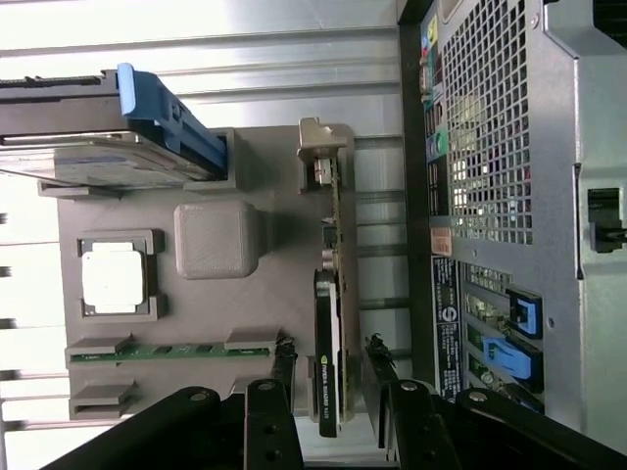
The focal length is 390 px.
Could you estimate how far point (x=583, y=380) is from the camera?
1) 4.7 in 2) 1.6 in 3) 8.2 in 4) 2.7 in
1
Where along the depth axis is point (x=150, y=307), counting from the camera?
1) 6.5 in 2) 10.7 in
2
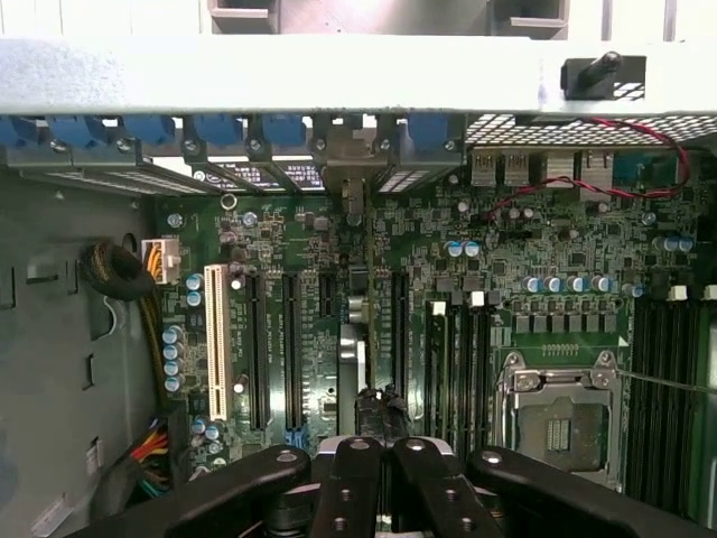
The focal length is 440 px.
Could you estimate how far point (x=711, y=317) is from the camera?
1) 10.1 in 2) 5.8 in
1
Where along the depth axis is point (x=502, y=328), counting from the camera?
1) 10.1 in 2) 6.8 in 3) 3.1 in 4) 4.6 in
1
